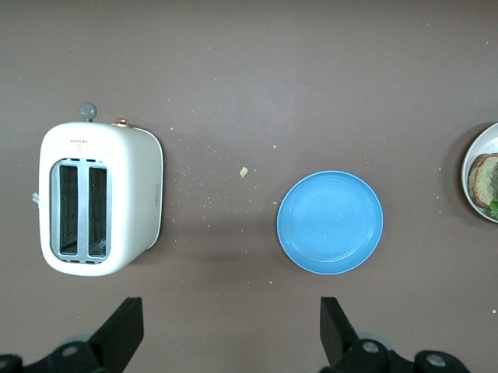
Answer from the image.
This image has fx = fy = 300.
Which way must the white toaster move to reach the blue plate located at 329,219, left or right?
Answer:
right
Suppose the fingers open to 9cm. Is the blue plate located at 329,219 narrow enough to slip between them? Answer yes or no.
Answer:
no
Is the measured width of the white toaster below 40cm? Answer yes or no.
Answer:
yes
